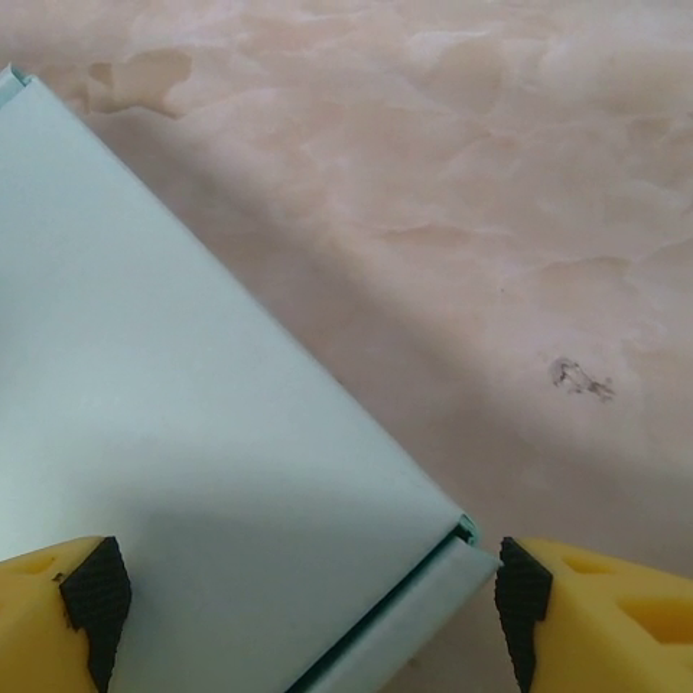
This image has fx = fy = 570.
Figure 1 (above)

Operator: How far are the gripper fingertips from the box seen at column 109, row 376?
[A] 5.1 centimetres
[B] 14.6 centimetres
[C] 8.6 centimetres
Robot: A
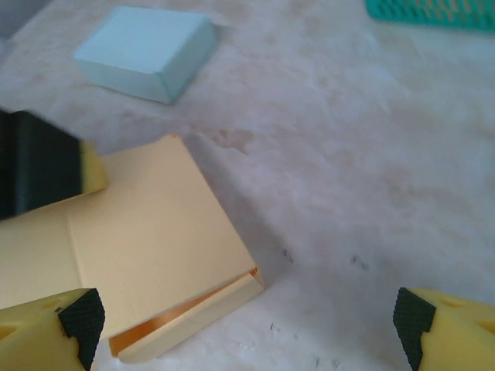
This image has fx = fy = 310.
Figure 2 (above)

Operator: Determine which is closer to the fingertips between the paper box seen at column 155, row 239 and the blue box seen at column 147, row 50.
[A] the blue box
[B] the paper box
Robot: B
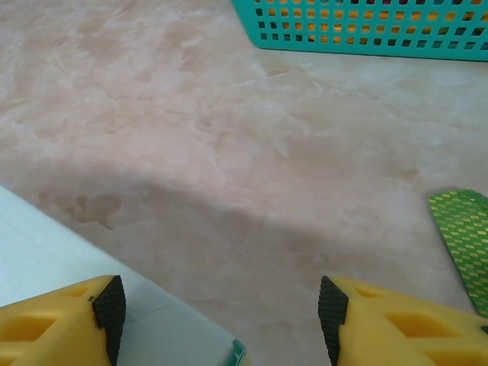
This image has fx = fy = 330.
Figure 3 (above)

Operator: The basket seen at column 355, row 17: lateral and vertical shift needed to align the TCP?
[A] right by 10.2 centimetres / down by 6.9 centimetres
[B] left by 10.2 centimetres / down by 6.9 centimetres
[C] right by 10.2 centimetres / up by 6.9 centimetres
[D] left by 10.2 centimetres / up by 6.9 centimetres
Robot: C
